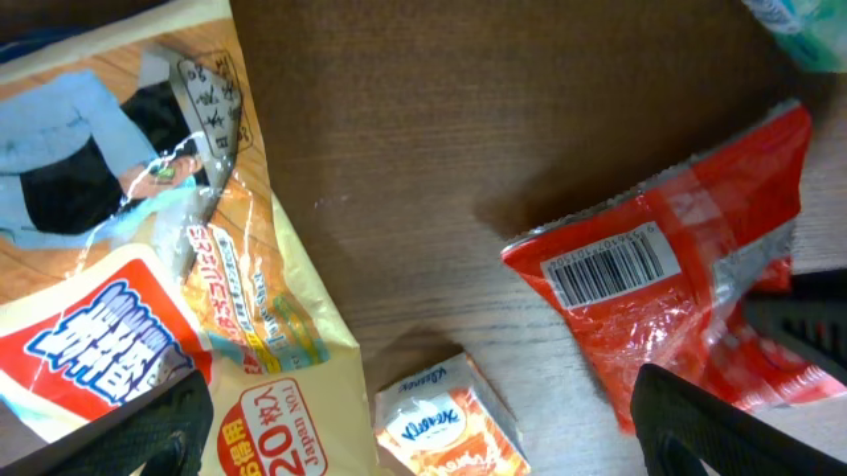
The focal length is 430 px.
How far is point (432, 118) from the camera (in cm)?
15.5
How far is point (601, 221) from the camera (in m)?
0.17
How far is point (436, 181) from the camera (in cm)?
16.7
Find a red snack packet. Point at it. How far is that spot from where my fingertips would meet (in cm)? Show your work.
Where the fingertips would meet: at (420, 390), depth ≈ 9.5 cm
Red snack packet: at (642, 266), depth ≈ 16.4 cm
Forward = object depth - fingertip depth = 16.4 - 9.5 = 6.9 cm
Right of the fingertips ≈ 8.5 cm
Down from the fingertips ≈ -2.3 cm
Distance = √(forward² + right² + down²) = √(6.9² + 8.5² + (-2.3)²) = 11.2 cm
